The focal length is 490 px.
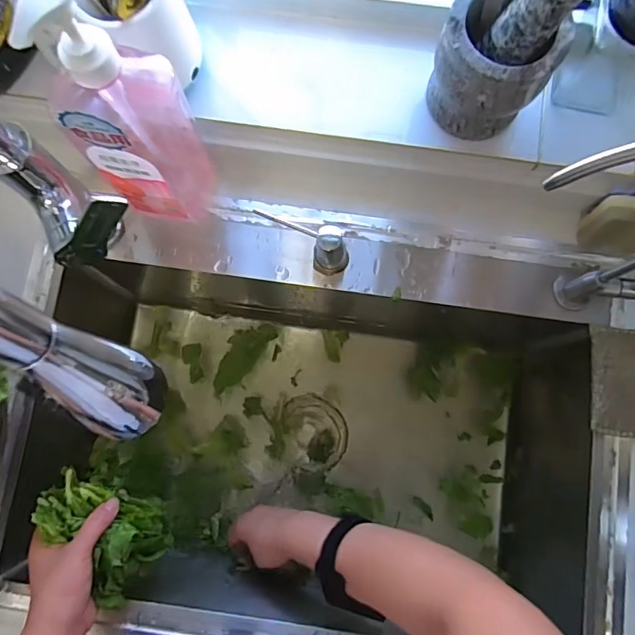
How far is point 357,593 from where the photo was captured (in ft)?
1.411

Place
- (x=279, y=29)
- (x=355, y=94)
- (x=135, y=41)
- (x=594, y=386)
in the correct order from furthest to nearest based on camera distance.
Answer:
1. (x=355, y=94)
2. (x=279, y=29)
3. (x=594, y=386)
4. (x=135, y=41)

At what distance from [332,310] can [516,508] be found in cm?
38.9

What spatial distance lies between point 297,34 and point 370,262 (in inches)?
11.64

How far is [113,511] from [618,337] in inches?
21.90

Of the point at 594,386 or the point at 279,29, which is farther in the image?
the point at 279,29

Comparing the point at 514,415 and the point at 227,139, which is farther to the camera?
the point at 514,415

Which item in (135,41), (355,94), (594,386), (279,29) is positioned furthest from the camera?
(355,94)

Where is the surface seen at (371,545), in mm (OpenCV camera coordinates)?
(48, 203, 427)

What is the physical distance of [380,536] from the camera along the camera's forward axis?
1.412ft

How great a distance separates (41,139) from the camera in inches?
21.05

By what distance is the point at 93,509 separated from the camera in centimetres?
47.1

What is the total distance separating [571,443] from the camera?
65.6cm

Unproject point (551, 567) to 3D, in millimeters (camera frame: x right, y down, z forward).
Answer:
(299, 320, 616)

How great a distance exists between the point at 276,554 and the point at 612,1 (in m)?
0.616

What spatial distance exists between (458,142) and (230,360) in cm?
41.3

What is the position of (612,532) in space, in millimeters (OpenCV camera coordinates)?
(307, 224, 504)

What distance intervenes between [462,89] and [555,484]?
52.7 centimetres

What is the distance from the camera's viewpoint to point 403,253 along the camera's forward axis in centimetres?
55.7

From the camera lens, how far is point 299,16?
57.9cm

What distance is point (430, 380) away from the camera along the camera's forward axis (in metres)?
0.698

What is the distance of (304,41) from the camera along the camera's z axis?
605 millimetres

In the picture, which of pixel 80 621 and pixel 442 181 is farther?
pixel 442 181
